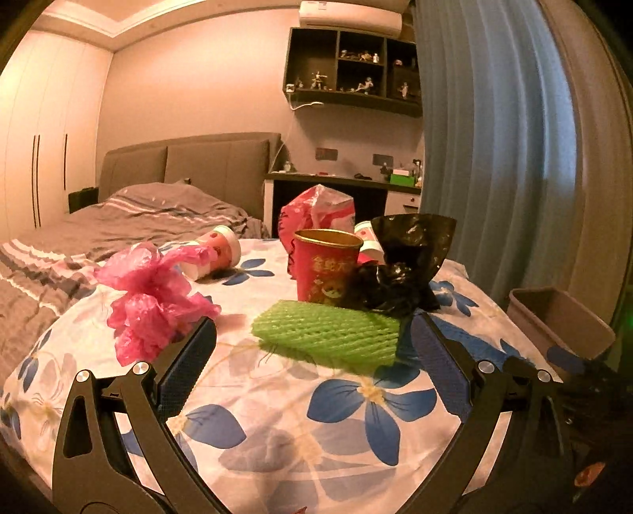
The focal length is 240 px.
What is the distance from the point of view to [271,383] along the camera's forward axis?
0.159 metres

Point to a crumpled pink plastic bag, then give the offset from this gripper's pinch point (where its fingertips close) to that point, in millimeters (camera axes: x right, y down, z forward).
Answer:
(152, 295), offset (-150, 5, 57)

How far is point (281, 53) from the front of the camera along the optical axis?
146.4cm

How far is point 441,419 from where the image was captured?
0.131 metres

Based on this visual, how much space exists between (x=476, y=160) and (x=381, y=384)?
3.123 feet

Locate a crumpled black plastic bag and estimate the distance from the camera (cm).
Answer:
(400,273), 24.9 cm

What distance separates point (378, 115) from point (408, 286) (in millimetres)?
1847

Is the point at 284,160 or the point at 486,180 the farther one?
the point at 284,160

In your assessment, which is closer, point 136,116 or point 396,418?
point 396,418

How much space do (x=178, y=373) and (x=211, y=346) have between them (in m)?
0.030

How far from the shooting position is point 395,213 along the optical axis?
1.339m

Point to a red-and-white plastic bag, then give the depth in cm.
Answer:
(317, 212), 30.4 cm

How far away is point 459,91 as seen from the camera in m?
0.780

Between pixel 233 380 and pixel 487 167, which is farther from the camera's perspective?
pixel 487 167

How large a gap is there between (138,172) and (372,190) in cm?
186.5

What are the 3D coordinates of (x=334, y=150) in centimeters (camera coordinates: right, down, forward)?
(15.9, -79.6, 176.1)

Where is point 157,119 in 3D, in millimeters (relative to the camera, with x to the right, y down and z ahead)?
(-1426, -1221, 1614)

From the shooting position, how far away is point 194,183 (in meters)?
1.560

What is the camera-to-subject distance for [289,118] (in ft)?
5.477

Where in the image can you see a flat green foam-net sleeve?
[328, 332]

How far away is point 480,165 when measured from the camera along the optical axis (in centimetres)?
72.3
